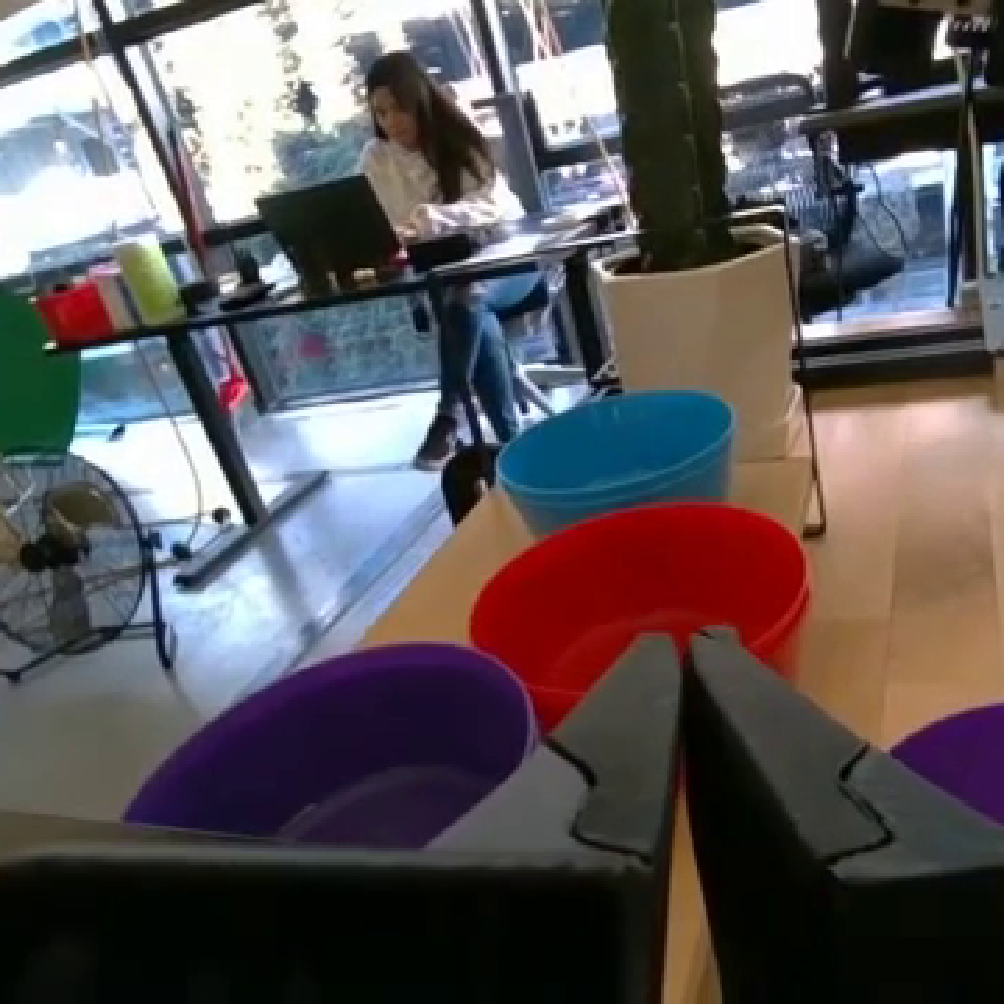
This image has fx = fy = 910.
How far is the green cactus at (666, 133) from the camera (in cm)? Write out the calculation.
True span ~ 6.2 cm
Edge pixels: (624, 137), (721, 129)
Span in the image = sqrt((721 - 624)**2 + (137 - 129)**2) = 97 px
Depth = focal length * true span / span in the image = 910 * 6.2 / 97 = 58.2 cm
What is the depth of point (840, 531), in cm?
52.5
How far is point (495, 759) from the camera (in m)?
0.294
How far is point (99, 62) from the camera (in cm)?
351.9
